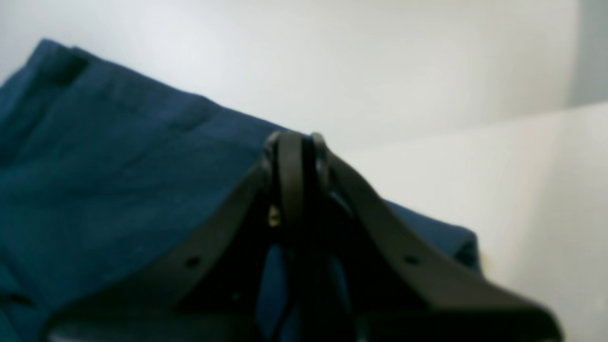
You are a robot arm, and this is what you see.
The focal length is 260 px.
- What depth does the camera see the point at (530, 108) at?
- 10.9 centimetres.
- Would you say the point at (599, 35) sits under 20 centimetres away from the camera?
- Yep.
- Say how far the point at (530, 108) is from the point at (599, 35).
- 4.3 centimetres.
- is the camera less than 4 centimetres away from the point at (575, 127)
- Nope.
- Please report the distance between the lens and the point at (10, 64).
- 12.8 centimetres.
